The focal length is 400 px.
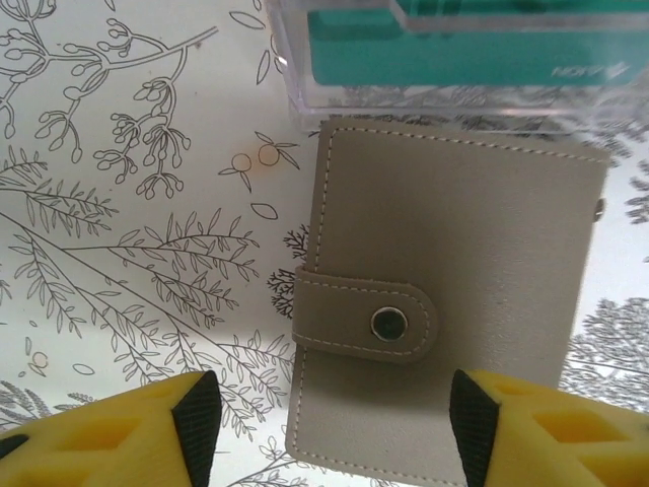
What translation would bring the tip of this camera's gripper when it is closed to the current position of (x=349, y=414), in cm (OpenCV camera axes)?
(0.4, 1.5, 2.0)

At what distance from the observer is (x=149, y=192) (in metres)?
0.129

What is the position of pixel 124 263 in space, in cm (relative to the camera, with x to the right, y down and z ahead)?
(-6.9, 0.7, 13.4)

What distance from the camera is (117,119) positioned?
126 millimetres

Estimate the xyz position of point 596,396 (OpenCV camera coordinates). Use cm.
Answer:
(8.9, 5.0, 12.9)

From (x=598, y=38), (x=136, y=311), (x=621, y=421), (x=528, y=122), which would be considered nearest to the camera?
(x=621, y=421)

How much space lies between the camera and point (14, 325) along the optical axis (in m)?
0.141

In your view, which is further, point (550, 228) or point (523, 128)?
point (523, 128)

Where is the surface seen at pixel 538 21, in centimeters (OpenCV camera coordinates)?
(5.0, -5.2, 9.2)

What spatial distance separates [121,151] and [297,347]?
8.5 cm

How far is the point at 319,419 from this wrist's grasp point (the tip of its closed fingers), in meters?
0.028

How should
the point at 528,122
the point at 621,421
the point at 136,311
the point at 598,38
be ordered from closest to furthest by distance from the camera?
the point at 621,421 → the point at 598,38 → the point at 528,122 → the point at 136,311

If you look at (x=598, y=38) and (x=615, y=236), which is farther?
(x=615, y=236)

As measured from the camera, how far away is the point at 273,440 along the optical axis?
14.1 centimetres

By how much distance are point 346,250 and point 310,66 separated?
52 millimetres

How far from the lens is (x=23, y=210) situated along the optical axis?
0.437 ft

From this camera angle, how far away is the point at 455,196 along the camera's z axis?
0.316 ft

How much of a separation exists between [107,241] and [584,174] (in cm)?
14.2

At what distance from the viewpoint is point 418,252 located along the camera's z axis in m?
0.100

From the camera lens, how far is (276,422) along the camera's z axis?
0.139m

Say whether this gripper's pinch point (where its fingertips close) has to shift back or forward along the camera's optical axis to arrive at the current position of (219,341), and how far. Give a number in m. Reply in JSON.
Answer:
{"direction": "forward", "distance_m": 0.042}

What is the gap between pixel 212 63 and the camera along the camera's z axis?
0.121 m

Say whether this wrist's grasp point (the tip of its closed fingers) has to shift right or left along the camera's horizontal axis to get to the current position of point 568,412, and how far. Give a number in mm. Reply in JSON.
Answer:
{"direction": "right", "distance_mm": 41}

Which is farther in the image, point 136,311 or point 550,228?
point 136,311

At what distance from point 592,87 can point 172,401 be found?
0.131 metres
